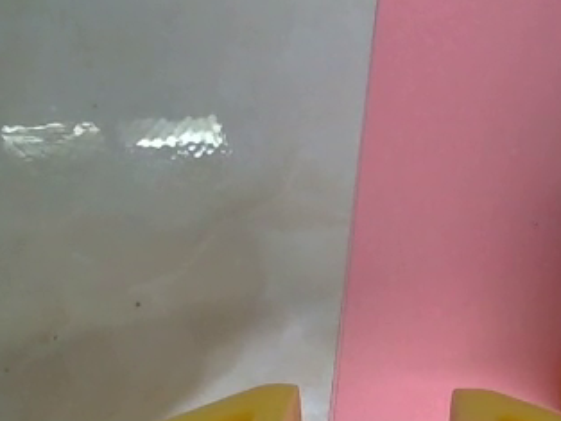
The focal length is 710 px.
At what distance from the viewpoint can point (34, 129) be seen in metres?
0.09

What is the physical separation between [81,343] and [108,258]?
0.037 feet

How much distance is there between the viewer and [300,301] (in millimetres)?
111

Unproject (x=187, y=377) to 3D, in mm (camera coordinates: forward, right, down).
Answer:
(104, -13, 23)

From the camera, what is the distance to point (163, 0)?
3.69 inches

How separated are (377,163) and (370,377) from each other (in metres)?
0.04

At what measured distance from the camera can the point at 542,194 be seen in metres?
0.13

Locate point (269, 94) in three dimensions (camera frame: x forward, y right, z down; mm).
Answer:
(103, -1, -17)

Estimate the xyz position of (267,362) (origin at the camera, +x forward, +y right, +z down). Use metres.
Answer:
(0.109, -0.002, 0.023)

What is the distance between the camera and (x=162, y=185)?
9.7 cm

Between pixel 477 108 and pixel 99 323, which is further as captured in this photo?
pixel 477 108

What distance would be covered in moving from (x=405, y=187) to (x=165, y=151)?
0.136 ft

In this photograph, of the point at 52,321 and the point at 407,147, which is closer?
the point at 52,321

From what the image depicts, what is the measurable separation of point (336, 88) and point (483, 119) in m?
0.03

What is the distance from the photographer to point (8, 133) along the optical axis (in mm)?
88

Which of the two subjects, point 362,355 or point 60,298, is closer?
point 60,298

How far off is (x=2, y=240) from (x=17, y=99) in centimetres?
1.7

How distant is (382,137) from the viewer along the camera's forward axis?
0.11 metres

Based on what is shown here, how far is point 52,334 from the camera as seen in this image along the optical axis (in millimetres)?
94

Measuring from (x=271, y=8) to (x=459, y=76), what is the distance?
3.8 cm

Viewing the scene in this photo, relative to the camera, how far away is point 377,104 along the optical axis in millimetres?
112
